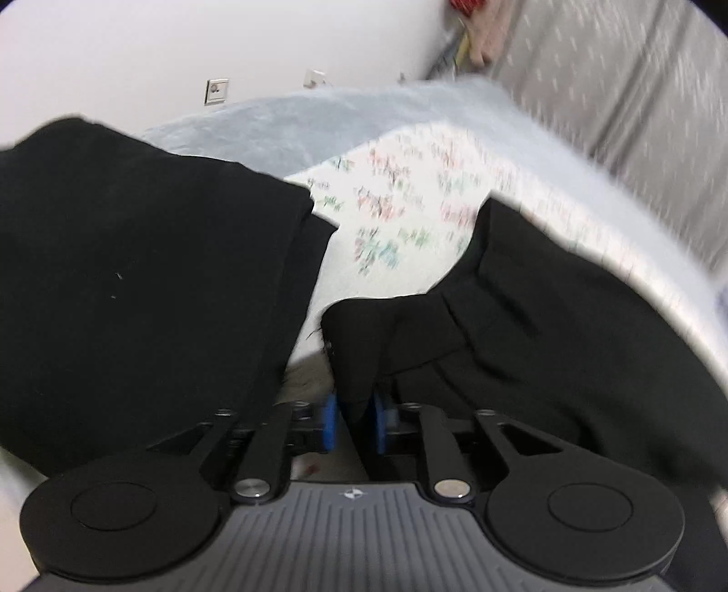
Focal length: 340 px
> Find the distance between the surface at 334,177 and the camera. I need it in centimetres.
About 31.1 centimetres
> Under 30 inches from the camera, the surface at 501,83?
No
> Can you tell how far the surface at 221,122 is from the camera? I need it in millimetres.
About 313 millimetres
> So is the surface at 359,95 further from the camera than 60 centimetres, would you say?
No
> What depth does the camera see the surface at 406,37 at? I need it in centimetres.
About 136.0 centimetres
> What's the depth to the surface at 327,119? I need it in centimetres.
About 39.1 centimetres
